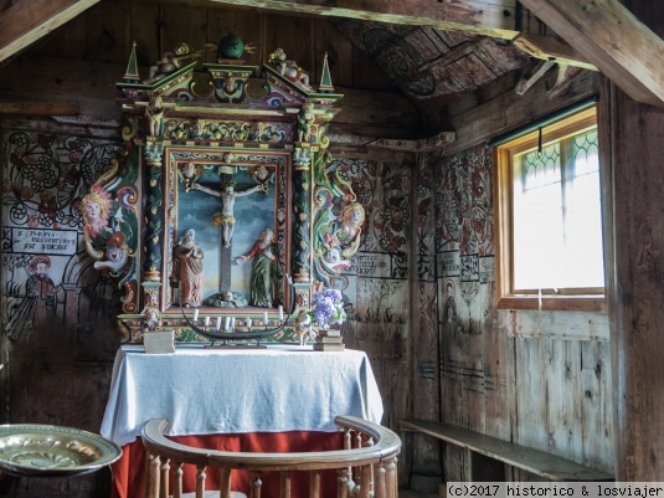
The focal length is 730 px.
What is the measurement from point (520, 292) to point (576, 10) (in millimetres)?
2524

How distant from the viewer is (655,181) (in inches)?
114

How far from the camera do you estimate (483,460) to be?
5.11 metres

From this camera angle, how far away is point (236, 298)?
5.20m

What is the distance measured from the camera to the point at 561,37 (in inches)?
129

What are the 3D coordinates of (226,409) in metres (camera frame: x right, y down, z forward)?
(-0.63, 0.96, 4.37)

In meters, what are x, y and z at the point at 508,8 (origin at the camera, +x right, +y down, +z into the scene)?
(0.84, -1.14, 3.44)

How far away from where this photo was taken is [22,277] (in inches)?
212

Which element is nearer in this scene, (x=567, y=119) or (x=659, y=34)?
(x=659, y=34)

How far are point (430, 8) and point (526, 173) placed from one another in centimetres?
210

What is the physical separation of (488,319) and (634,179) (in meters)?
2.55

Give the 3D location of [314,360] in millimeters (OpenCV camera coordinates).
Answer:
(-109, 700, 4556)

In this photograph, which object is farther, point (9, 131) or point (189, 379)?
point (9, 131)

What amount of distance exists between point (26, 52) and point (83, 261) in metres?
1.63

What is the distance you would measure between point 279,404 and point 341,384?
0.41 metres

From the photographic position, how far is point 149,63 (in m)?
5.79

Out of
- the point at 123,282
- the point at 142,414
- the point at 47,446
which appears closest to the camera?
the point at 47,446

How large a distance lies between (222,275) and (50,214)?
1415 millimetres

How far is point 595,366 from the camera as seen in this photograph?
4215mm

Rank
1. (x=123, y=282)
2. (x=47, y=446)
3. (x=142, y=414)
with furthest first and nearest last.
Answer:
(x=123, y=282) → (x=142, y=414) → (x=47, y=446)

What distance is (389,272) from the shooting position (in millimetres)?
6180

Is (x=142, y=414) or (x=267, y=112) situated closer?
(x=142, y=414)

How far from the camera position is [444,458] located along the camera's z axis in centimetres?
577
